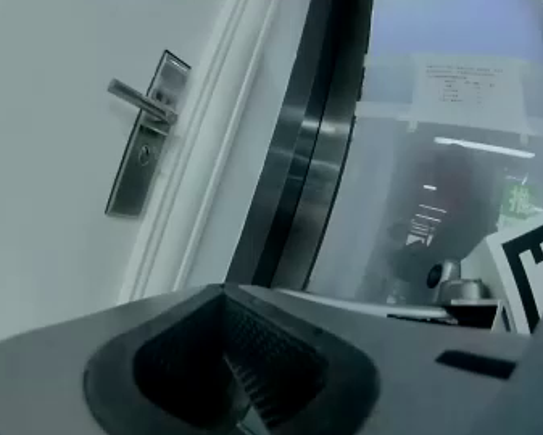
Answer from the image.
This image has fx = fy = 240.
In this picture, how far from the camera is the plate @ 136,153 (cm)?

roughly 37.6 cm

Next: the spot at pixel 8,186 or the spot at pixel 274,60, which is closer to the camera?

the spot at pixel 8,186

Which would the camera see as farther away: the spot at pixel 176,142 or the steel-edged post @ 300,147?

the steel-edged post @ 300,147

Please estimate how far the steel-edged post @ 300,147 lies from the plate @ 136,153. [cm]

roughly 45.6 cm

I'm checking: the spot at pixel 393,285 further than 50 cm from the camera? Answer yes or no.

yes

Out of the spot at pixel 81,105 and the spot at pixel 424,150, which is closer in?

the spot at pixel 81,105

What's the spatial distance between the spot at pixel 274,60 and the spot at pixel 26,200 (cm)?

roughly 67.3 cm

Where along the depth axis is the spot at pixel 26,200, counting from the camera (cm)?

roughly 25.3 cm

